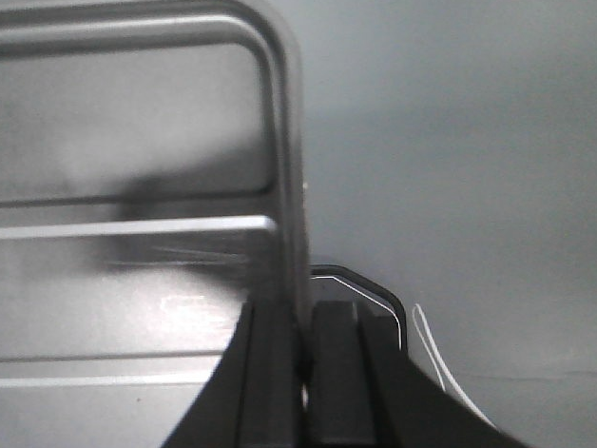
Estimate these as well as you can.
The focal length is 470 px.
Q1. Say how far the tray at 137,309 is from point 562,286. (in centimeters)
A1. Best guess: 109.6 cm.

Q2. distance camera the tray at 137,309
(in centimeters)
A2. Maybe 14.2 cm.

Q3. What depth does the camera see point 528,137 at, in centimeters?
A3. 96.9 cm from the camera.

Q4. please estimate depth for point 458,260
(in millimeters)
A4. It's roughly 1018 mm from the lens.

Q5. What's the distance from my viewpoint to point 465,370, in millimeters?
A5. 1038 mm or so.

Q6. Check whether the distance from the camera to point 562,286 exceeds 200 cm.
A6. no

